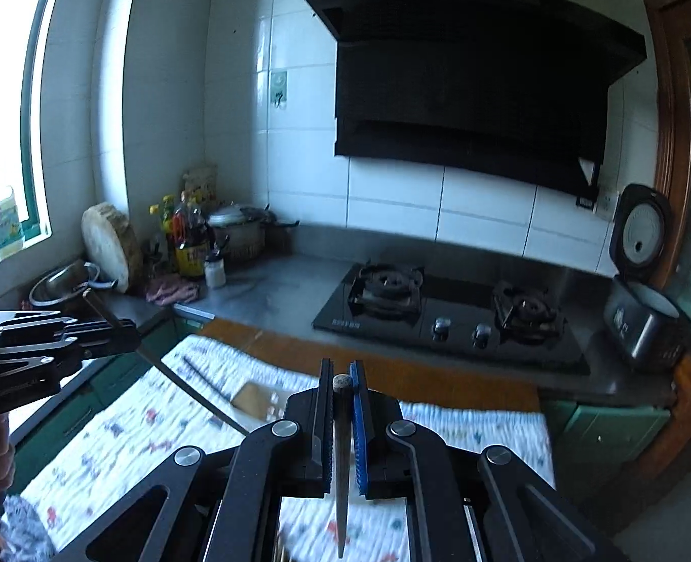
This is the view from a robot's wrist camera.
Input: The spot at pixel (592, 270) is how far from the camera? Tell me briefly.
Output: Close to 0.907 meters.
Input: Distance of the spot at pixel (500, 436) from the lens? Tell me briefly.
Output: It's roughly 0.446 meters from the lens.
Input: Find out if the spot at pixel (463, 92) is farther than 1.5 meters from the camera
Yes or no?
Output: no
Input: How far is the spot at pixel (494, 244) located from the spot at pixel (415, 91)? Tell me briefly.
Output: About 0.578 meters.
